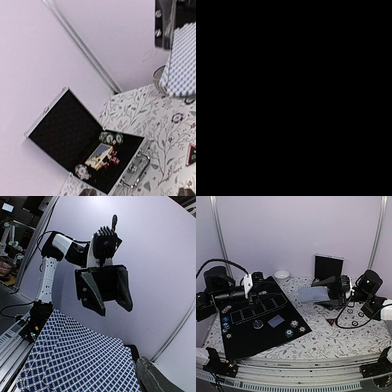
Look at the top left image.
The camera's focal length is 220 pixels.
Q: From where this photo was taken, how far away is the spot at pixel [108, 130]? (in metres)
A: The spot at pixel [108, 130] sits about 0.752 metres away.
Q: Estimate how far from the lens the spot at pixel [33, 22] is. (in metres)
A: About 0.808 metres from the camera.
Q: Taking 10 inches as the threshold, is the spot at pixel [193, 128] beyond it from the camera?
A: Yes.
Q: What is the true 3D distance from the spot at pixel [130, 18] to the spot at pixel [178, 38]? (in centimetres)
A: That's roughly 65.1 centimetres.
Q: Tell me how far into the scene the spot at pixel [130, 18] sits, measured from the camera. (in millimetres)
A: 776 millimetres.
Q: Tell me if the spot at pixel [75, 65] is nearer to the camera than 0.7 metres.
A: No.
